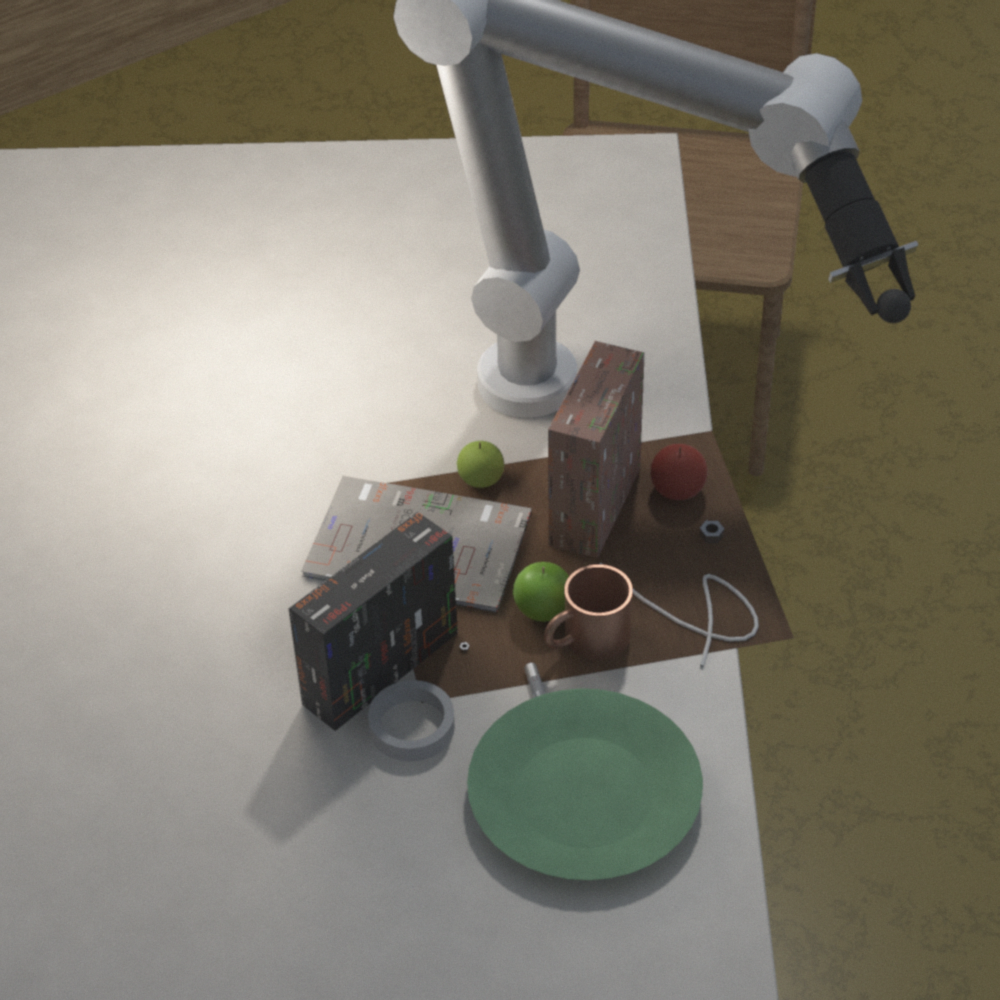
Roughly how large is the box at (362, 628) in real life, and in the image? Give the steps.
True span: about 22.6 cm
Endpoints: (298, 680), (453, 556)
Span in the image = sqrt((453 - 298)^2 + (680 - 556)^2) = 198 px
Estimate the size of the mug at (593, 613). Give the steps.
True span: about 11.0 cm
Endpoints: (581, 656), (608, 566)
Span in the image = sqrt((608 - 581)^2 + (656 - 566)^2) = 94 px
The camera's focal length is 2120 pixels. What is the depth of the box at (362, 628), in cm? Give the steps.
Depth = focal length * true span / span in the image = 2120 * 22.6 / 198 = 242.0 cm
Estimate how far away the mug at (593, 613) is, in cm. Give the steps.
Depth = focal length * true span / span in the image = 2120 * 11.0 / 94 = 248.1 cm
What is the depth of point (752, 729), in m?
3.46
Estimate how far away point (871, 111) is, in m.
4.63
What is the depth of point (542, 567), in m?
2.49
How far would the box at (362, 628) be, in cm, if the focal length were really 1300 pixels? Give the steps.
Depth = focal length * true span / span in the image = 1300 * 22.6 / 198 = 148.4 cm
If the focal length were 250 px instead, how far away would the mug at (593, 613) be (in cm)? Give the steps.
Depth = focal length * true span / span in the image = 250 * 11.0 / 94 = 29.3 cm
